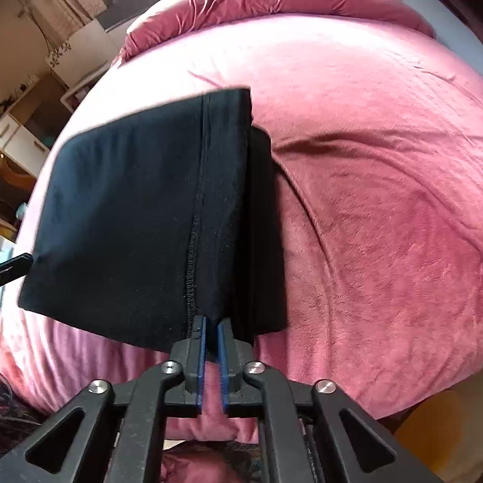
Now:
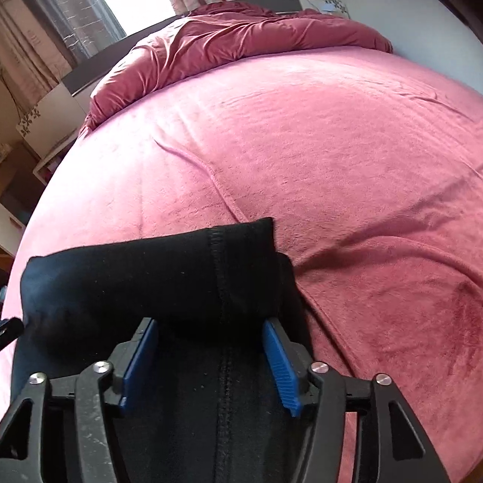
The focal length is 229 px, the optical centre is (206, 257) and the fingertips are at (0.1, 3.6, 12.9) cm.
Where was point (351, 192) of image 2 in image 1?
[331, 111]
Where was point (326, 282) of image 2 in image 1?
[299, 161]
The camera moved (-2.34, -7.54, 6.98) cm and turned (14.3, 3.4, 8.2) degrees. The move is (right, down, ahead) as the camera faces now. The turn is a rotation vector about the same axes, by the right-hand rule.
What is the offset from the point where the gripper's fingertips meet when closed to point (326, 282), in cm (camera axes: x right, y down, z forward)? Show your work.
Same point in image 1: (299, 161)
Lens distortion: too large to triangulate
Depth ≈ 15.6 cm
Right of the camera ≈ 9.1 cm
Down from the camera ≈ 1.9 cm
Offset = (right, down, depth) − fingertips = (9.1, 1.9, 15.6) − (0.1, 3.6, 12.9) = (9.0, -1.7, 2.7) cm
Is that point where the fingertips would close? no
